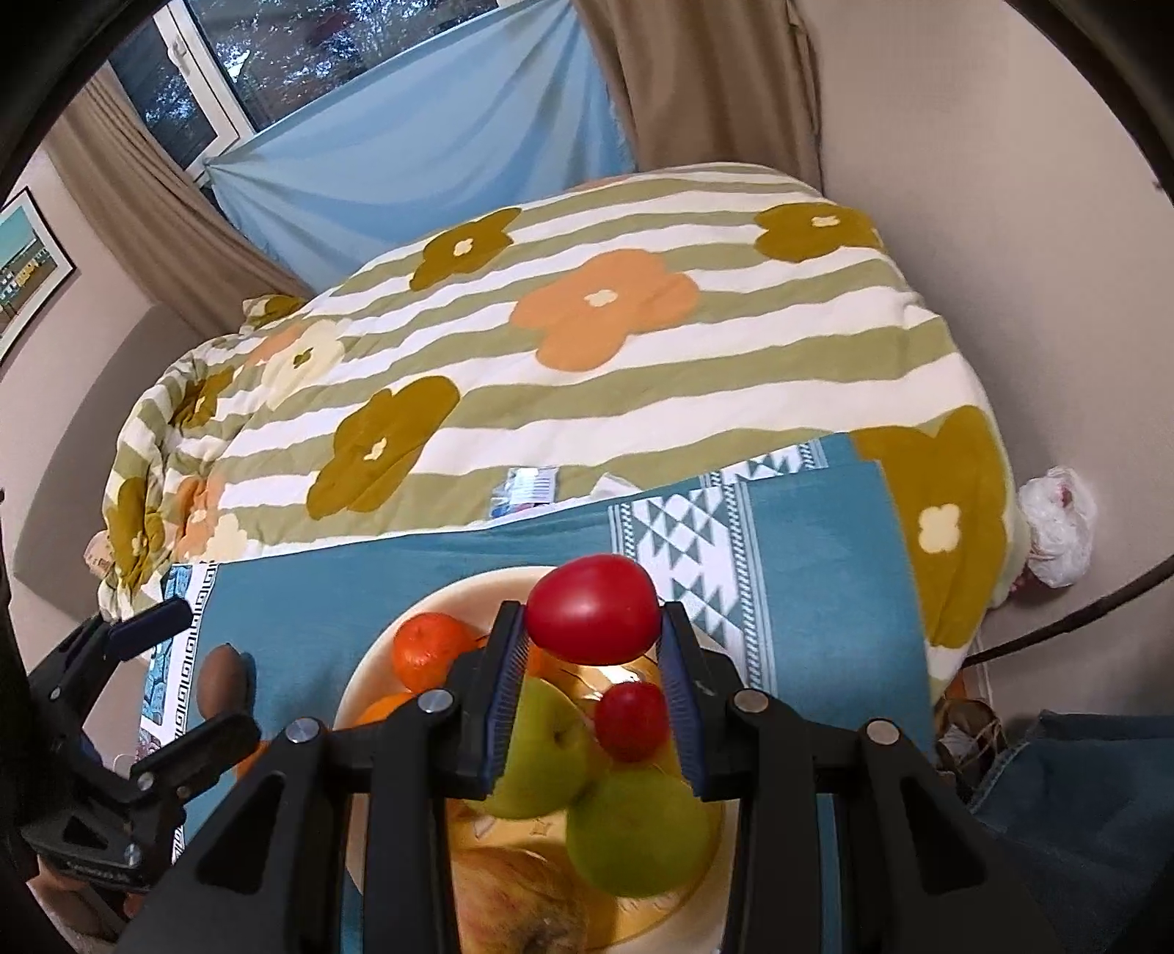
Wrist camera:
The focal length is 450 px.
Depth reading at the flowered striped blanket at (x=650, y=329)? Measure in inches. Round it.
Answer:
23 inches.
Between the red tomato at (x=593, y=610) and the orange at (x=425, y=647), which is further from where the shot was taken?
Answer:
The orange.
